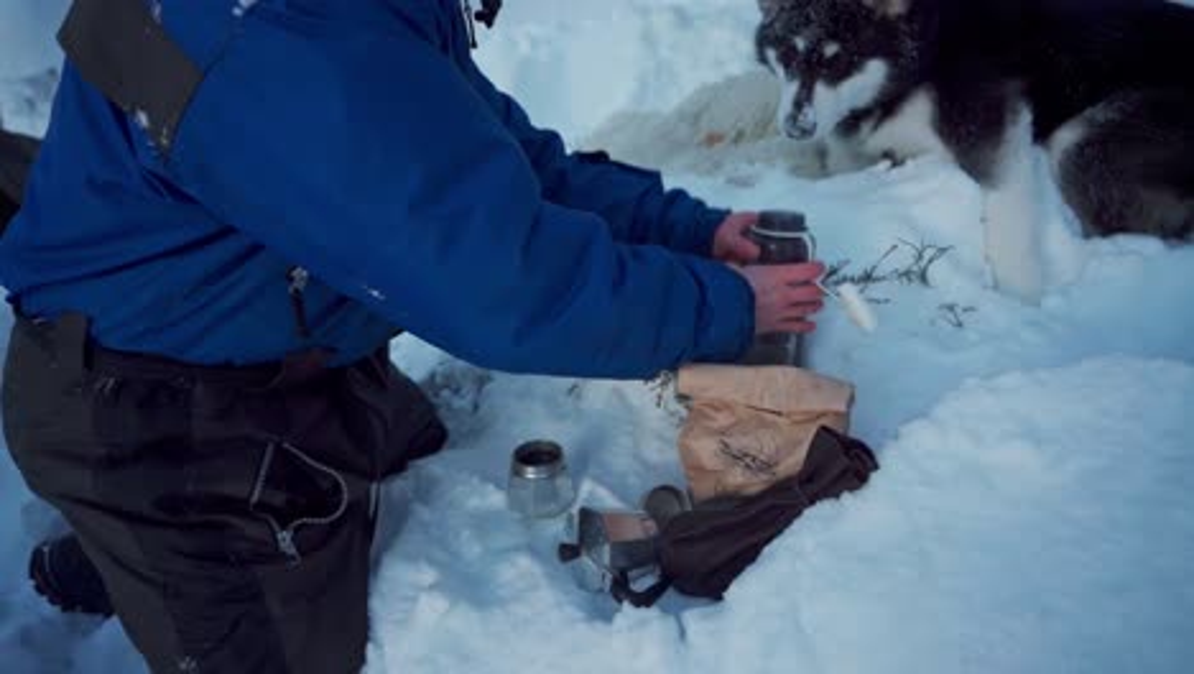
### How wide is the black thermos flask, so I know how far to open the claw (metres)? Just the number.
0.07

